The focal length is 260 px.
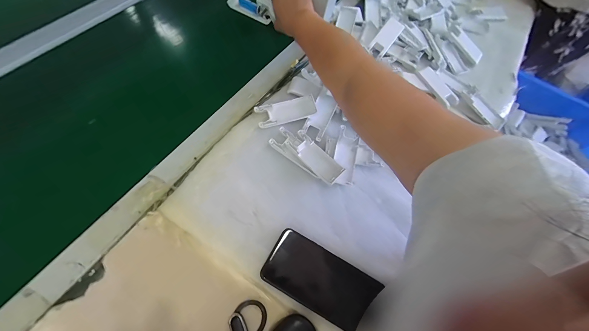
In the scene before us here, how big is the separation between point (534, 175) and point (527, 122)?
0.715m

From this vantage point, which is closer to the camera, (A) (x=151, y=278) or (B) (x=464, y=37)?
(A) (x=151, y=278)

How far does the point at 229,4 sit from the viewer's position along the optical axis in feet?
1.844

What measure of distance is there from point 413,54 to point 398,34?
0.052m

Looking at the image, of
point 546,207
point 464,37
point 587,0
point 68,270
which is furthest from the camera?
point 587,0

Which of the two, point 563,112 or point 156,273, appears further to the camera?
point 563,112

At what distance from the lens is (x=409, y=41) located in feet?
1.810

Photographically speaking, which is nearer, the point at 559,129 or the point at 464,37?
the point at 464,37

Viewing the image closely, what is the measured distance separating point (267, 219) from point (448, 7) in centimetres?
70.0

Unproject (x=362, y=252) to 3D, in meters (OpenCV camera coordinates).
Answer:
(0.101, 0.128, 0.377)

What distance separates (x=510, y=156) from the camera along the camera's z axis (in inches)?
7.36

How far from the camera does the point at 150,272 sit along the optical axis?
33.4 centimetres

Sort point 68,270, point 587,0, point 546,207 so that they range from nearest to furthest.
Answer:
1. point 546,207
2. point 68,270
3. point 587,0

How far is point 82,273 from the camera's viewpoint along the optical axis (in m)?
0.323

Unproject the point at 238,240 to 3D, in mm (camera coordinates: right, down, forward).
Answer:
(-79, 106, 363)

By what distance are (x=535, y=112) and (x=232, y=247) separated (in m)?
0.860

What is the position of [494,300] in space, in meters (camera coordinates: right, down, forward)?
(0.160, 0.108, 0.205)

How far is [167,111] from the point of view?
0.567 metres

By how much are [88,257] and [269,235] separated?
0.235 metres

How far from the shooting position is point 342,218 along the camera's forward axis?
0.400 meters

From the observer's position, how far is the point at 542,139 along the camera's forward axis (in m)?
0.701

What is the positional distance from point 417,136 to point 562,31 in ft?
2.531

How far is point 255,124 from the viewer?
1.409 ft
